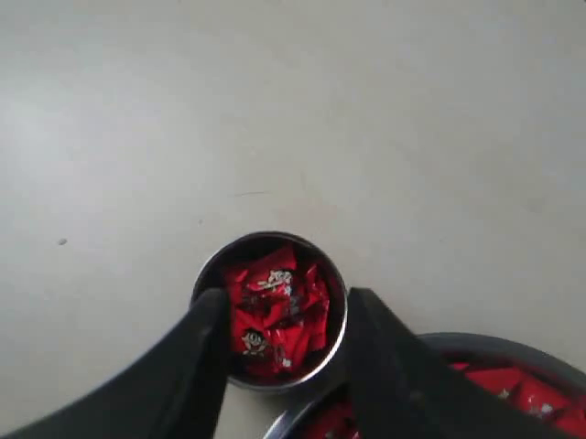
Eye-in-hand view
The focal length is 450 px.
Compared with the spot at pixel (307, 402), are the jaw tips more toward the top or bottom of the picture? Top.
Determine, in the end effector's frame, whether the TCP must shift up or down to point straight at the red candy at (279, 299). Down.
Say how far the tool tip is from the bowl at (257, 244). Around 83 mm.
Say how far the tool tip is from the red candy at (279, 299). Around 74 mm.
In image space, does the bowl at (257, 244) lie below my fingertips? No.
